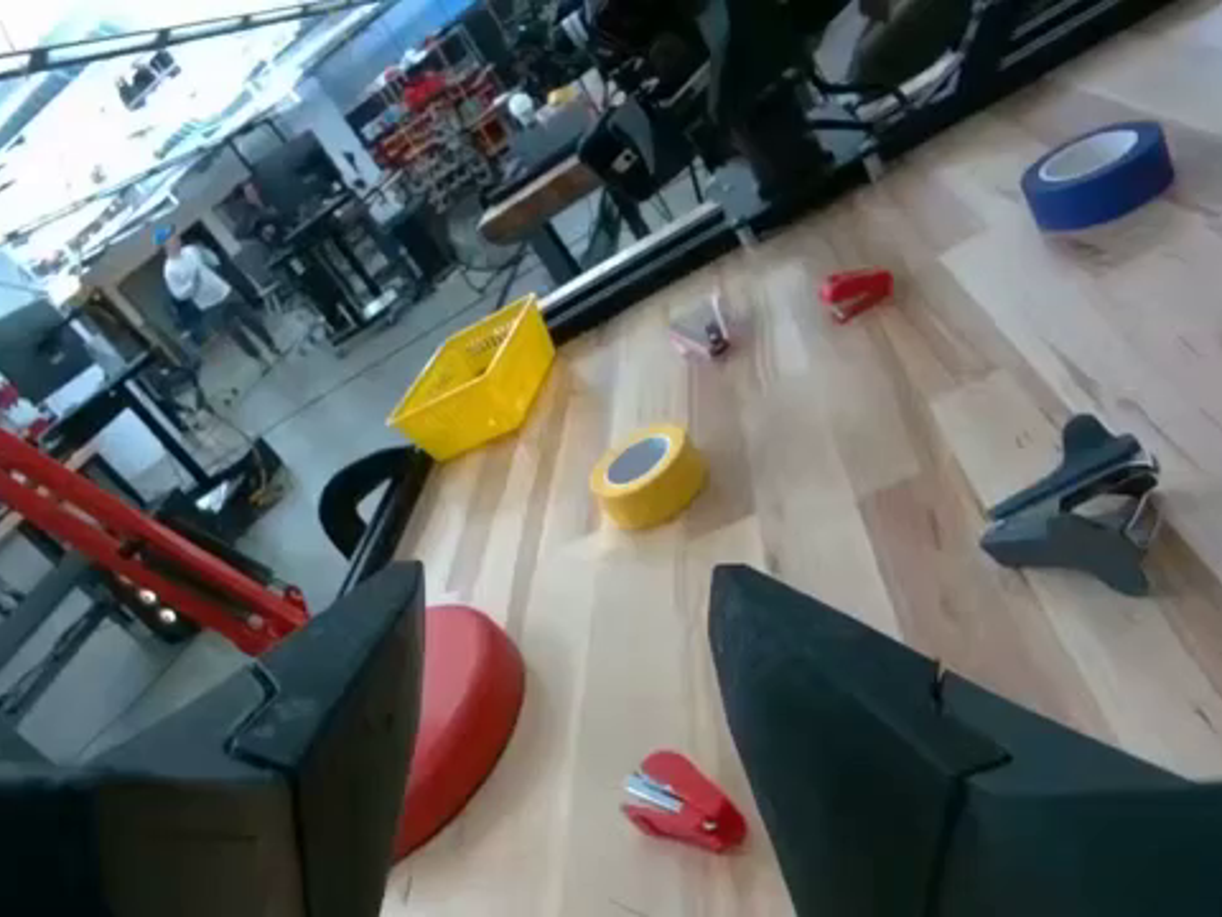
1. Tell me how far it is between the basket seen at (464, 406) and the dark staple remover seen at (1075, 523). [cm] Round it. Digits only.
47
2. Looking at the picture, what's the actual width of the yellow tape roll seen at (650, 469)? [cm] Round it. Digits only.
6
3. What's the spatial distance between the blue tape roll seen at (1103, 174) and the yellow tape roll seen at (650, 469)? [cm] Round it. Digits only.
27
